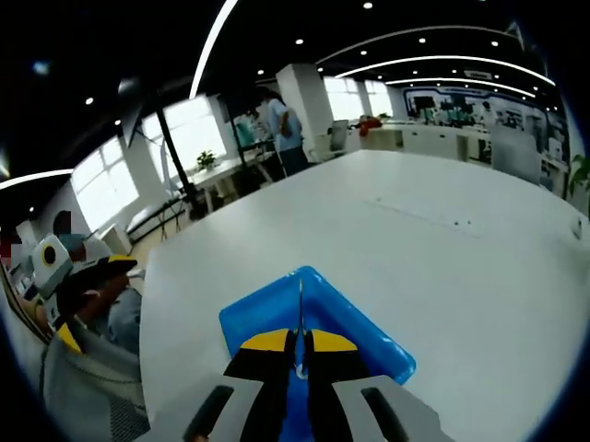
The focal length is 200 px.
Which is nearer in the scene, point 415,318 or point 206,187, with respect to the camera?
point 415,318

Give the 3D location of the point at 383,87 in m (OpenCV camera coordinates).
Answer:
(3.017, -5.258, 4.875)

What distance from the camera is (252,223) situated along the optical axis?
1.663ft

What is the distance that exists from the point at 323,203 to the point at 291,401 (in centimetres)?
44.4

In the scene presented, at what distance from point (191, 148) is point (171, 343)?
4285mm

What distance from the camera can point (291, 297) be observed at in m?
0.231

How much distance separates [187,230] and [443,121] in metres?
5.629

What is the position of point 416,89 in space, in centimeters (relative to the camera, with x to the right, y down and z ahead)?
(370.4, -456.2, 391.1)

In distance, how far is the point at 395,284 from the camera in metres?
0.229

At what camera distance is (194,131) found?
129.80 inches

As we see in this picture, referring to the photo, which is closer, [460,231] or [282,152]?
[460,231]

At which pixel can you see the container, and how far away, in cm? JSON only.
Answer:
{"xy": [259, 318], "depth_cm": 21.7}

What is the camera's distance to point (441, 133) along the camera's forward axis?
1.591m

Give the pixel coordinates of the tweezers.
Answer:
[301,313]

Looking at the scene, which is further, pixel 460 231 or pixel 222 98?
pixel 222 98

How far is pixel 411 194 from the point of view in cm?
42.7

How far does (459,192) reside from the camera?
14.79 inches

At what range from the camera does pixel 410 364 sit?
100mm

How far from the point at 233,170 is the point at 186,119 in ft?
8.902
